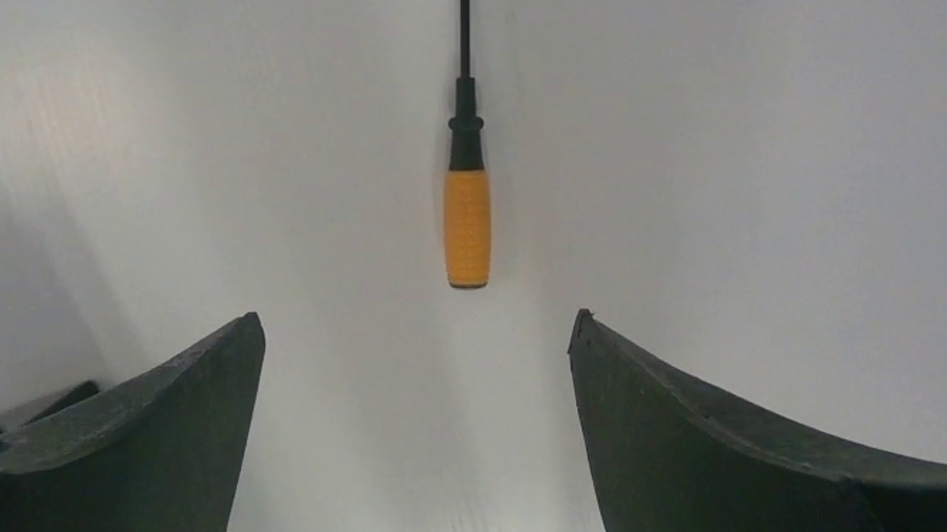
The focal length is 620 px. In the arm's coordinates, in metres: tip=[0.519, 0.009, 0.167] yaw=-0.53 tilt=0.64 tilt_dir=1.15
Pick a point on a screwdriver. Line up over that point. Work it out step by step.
Screwdriver: at (468, 204)
Going straight down, the gripper lands at: (443, 213)
Error right in the picture ≈ 0.012 m
Error up in the picture ≈ 0.005 m
Picture right, in the arm's axes = (cos(yaw), sin(yaw)) = (cos(-0.53), sin(-0.53)) = (0.863, -0.506)
Picture up, in the arm's axes = (-sin(yaw), cos(yaw)) = (0.506, 0.863)
Move = error right × picture right + error up × picture up = 0.012 × (0.863, -0.506) + 0.005 × (0.506, 0.863) = (0.013, -0.002) m
Goal = tip + move = (0.519, 0.009) + (0.013, -0.002) = (0.532, 0.007) m
Length of the move = √(0.013² + (-0.002)²) = 0.013 m
Already lined up (within 0.02 m)? 0.013 < 0.02, so yes
